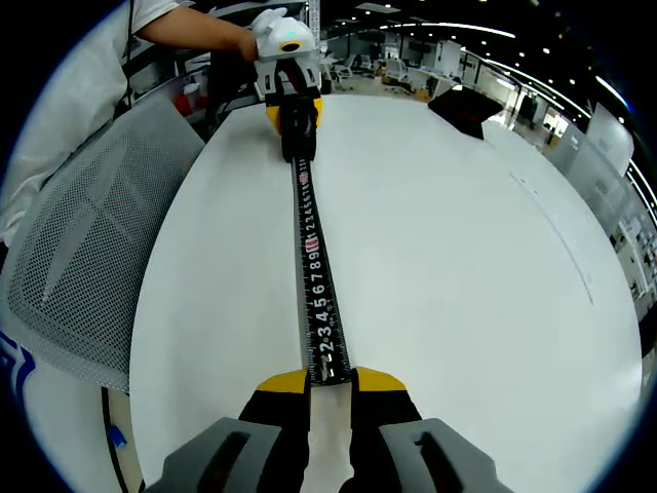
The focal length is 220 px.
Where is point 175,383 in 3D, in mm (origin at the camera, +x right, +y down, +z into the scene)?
(-117, 91, 111)

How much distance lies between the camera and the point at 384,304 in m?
0.153

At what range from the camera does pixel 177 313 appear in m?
0.142

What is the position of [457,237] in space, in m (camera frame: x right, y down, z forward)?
(0.125, -0.023, 0.191)

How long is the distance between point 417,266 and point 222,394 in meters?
0.178

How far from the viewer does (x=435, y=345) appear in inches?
5.30

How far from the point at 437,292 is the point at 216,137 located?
1.492ft

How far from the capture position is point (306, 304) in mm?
143

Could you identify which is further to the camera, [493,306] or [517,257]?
[517,257]

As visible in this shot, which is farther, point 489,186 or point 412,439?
point 489,186

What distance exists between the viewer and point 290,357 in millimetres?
131

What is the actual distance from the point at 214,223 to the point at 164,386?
0.529ft

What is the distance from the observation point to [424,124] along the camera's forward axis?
14.80 inches

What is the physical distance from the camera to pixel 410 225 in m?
0.197

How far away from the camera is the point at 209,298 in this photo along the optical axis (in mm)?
152

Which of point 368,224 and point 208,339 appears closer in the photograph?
point 208,339

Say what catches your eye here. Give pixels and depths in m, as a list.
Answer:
- case (299, 115): 0.224 m
- blade (312, 275): 0.154 m

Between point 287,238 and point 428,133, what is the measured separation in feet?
1.194
